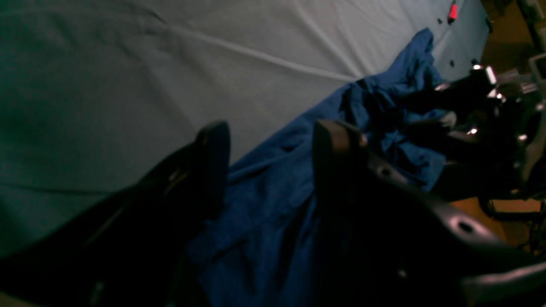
The distance between the camera and the spot at (107, 14) comes out to 20 centimeters.
Along the optical axis, the spot at (425, 37) is offset behind the spot at (98, 117) by 32 centimeters.
The real-world distance between the spot at (240, 280) and the spot at (13, 47) is approximately 25 centimeters.
The spot at (118, 129) has a depth from the camera of 19 centimeters.
Looking through the camera, the spot at (13, 47) is about 16 centimeters away.
The camera is separated from the spot at (74, 25) by 18 centimeters.
A straight line from the spot at (107, 14) to the spot at (425, 37) would be 58 centimeters long.
